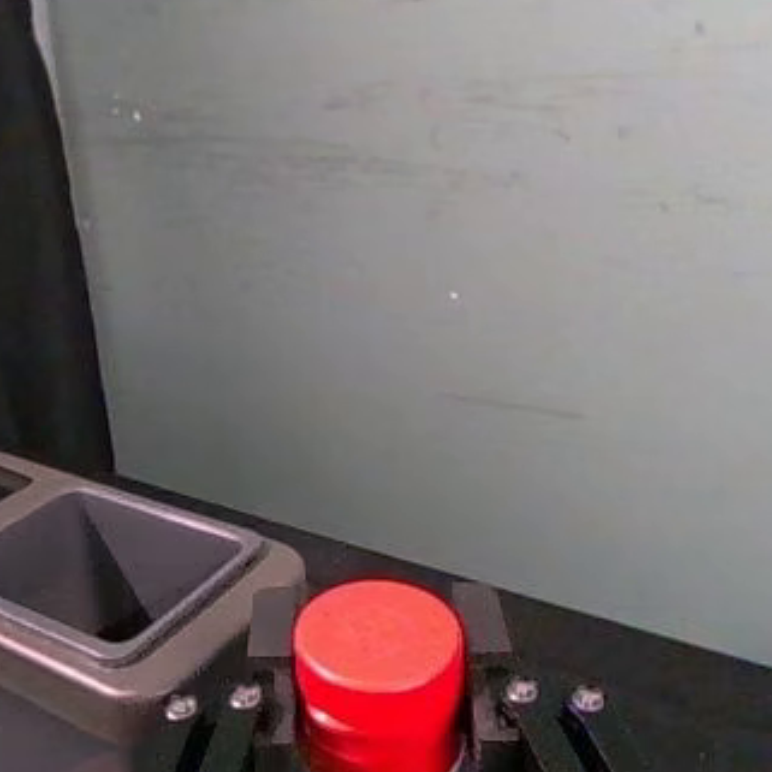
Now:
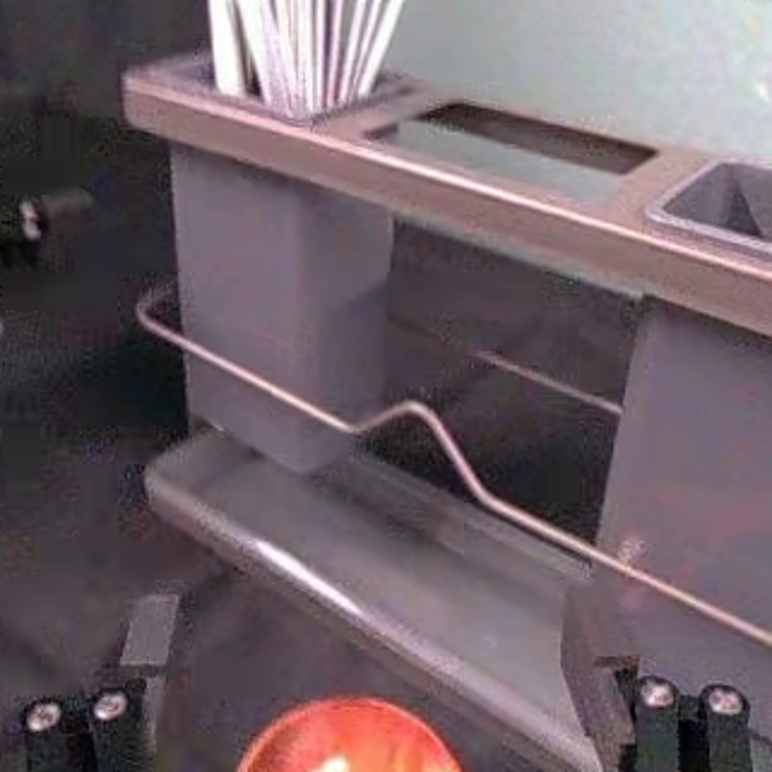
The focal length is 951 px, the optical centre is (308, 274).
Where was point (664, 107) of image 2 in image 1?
[378, 316]
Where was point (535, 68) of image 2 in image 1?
[265, 289]
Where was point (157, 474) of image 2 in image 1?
out of view
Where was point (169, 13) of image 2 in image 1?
out of view
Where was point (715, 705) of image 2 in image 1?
on the gripper
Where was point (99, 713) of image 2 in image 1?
on the gripper
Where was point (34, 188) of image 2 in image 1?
out of view
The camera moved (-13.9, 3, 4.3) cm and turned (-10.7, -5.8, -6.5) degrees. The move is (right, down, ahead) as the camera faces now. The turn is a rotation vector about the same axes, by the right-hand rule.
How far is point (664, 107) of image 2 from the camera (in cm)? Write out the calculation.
Same point in image 1: (378, 316)
Lens distortion: small
With the camera's turn undone = (378, 316) rotated by (10.7, 5.8, 6.5) degrees = (482, 151)
Shift in x = 482 - 664 = -182 px
Pixels from centre = 482 - 308 = 174 px
Depth = (focal length * move right - pixels from centre * move ahead) / shift = (951 * (-13.9) - 174 * 4.3) / (-182) = (-13218.9 - 748.2) / (-182) = -13967.1 / (-182) = 76.7 cm
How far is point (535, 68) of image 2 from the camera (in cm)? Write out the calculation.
Same point in image 1: (265, 289)
Lens distortion: small
With the camera's turn undone = (265, 289) rotated by (10.7, 5.8, 6.5) degrees = (370, 110)
Shift in x = 370 - 535 = -165 px
Pixels from centre = 370 - 308 = 62 px
Depth = (focal length * move right - pixels from centre * move ahead) / shift = (951 * (-13.9) - 62 * 4.3) / (-165) = (-13218.9 - 266.6) / (-165) = -13485.5 / (-165) = 81.7 cm
